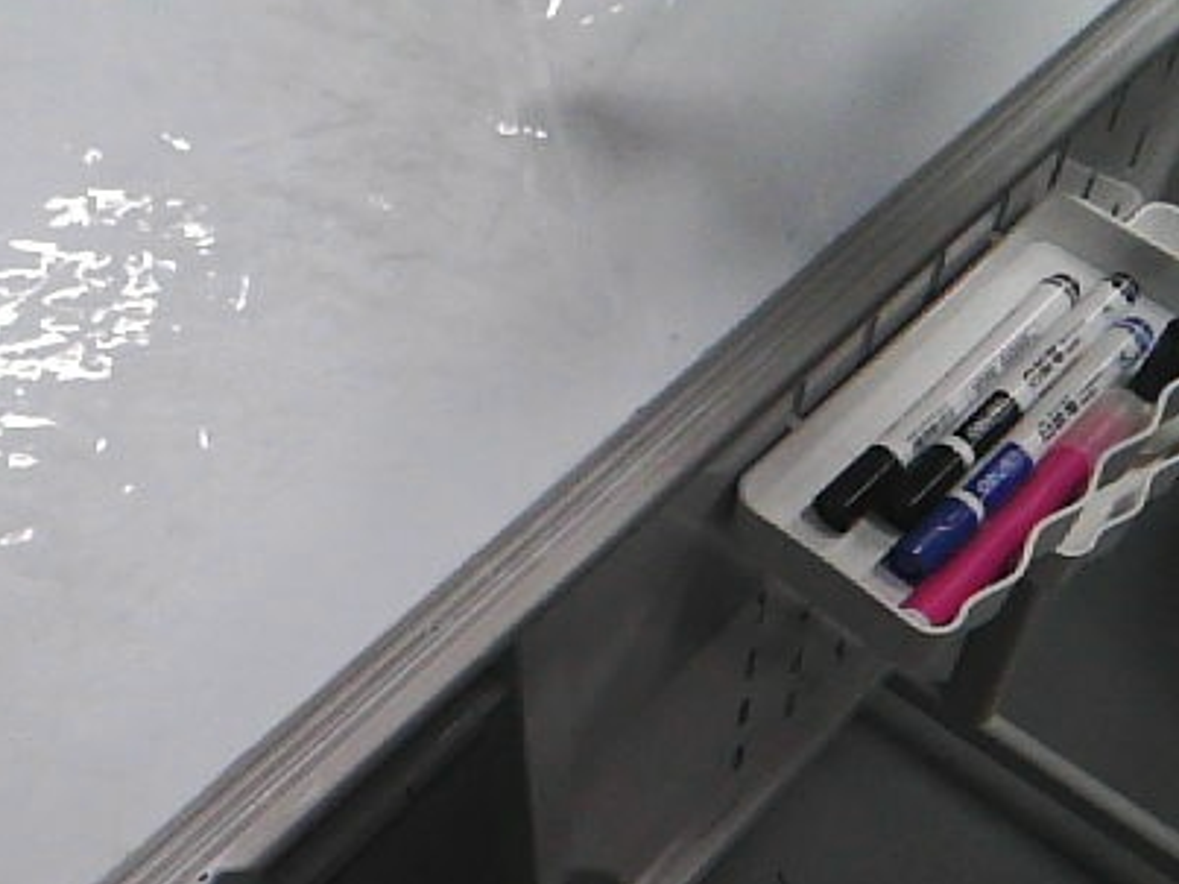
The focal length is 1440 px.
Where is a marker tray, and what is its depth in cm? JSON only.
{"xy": [800, 463], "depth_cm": 50.1}
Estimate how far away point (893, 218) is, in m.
0.358
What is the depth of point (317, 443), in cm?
29.1
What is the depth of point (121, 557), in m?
0.273
